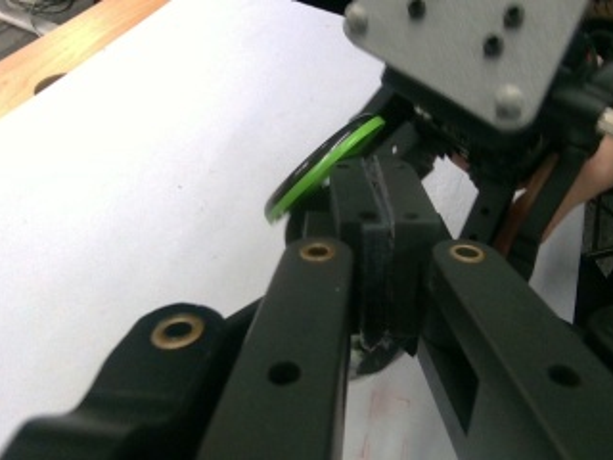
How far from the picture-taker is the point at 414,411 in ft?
0.809

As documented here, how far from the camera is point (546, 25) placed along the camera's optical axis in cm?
10.4

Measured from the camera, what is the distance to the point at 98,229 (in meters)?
0.319

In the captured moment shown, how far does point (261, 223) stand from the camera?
1.064 ft

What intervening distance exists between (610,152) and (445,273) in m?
0.132

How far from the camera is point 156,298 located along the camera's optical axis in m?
0.287

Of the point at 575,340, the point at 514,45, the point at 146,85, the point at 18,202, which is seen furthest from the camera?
the point at 146,85

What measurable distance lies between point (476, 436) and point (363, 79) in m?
0.414

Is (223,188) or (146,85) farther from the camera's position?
(146,85)

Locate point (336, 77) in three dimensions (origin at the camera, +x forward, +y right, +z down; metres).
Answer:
(0.431, 0.032, -0.159)

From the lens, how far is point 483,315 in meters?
0.063

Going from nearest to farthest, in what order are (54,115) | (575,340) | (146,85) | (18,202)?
(575,340) → (18,202) → (54,115) → (146,85)

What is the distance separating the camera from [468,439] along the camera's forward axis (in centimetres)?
6.9

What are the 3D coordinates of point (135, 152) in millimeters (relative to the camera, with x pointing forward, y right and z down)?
(364, -145, -66)

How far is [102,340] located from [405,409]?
19.3cm

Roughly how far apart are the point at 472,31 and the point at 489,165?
0.053 meters

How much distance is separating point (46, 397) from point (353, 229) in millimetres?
246

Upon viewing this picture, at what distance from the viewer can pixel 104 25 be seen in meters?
0.501

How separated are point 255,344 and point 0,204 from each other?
35.3cm

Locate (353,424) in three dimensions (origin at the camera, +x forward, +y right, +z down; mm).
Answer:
(242, 28, 115)

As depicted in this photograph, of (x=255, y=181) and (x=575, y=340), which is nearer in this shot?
(x=575, y=340)

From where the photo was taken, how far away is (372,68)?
0.442 meters

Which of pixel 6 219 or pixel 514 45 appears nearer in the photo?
pixel 514 45
